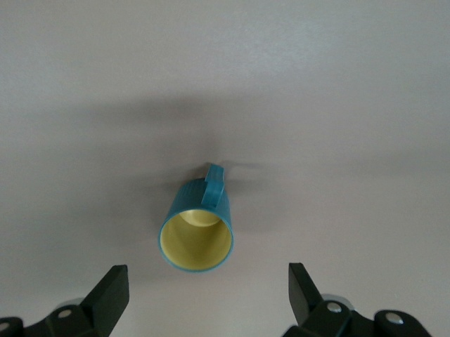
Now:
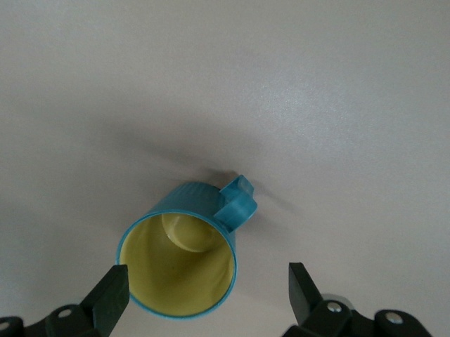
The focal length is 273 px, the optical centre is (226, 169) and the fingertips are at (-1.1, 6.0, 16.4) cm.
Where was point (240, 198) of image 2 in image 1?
[210, 185]
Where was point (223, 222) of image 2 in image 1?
[209, 204]
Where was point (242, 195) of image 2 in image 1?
[211, 182]
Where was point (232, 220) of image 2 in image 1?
[213, 200]
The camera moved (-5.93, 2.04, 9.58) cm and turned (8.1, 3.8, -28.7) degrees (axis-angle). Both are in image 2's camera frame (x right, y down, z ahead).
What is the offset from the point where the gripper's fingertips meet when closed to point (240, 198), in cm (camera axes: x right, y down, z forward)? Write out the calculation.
Same point in image 1: (210, 185)
Lens distortion: small
With the camera's turn undone = (210, 185) rotated by (-8.1, -3.8, 28.7) degrees = (177, 208)
Disparity in x = 177 − 240 = -63 px
Pixels from centre = 177 − 226 = -49 px
Depth = (focal length × move right − pixels from centre × move ahead) ÷ disparity = (273 × (-5.93) − (-49) × 9.58) ÷ (-63) = (-1618.89 − (-469.42)) ÷ (-63) = -1149.47 ÷ (-63) = 18.2 cm
Right of the camera = (x − centre x) × depth ÷ focal length = (240 − 226) × 18.2 ÷ 273 = 0.9 cm
Down from the camera = (y − centre y) × depth ÷ focal length = (198 − 169) × 18.2 ÷ 273 = 1.9 cm
From the fingertips = (right, down, depth) − fingertips = (0.9, 1.9, 18.2) − (-1.1, 6.0, 16.4) = (2.0, -4.1, 1.8) cm
Between the fingers? no
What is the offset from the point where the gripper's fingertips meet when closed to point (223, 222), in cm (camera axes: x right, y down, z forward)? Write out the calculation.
Same point in image 1: (209, 204)
Lens distortion: small
With the camera's turn undone = (209, 204) rotated by (-8.1, -3.8, 28.7) degrees = (166, 225)
Disparity in x = 166 − 223 = -57 px
Pixels from centre = 166 − 226 = -60 px
Depth = (focal length × move right − pixels from centre × move ahead) ÷ disparity = (273 × (-5.93) − (-60) × 9.58) ÷ (-57) = (-1618.89 − (-574.8)) ÷ (-57) = -1044.09 ÷ (-57) = 18.3 cm
Right of the camera = (x − centre x) × depth ÷ focal length = (223 − 226) × 18.3 ÷ 273 = -0.2 cm
Down from the camera = (y − centre y) × depth ÷ focal length = (222 − 169) × 18.3 ÷ 273 = 3.6 cm
From the fingertips = (right, down, depth) − fingertips = (-0.2, 3.6, 18.3) − (-1.1, 6.0, 16.4) = (0.9, -2.4, 1.9) cm
Between the fingers? no
